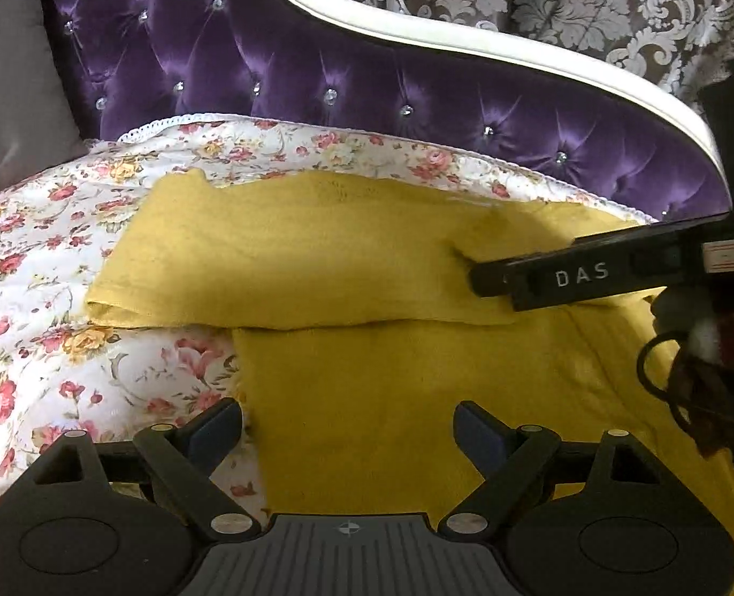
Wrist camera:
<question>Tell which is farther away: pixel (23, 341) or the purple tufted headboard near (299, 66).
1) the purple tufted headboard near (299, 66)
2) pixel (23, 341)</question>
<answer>1</answer>
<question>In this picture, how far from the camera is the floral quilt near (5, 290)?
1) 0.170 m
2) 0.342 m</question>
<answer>1</answer>
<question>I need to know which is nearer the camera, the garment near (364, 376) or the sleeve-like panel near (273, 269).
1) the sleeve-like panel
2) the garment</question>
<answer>2</answer>
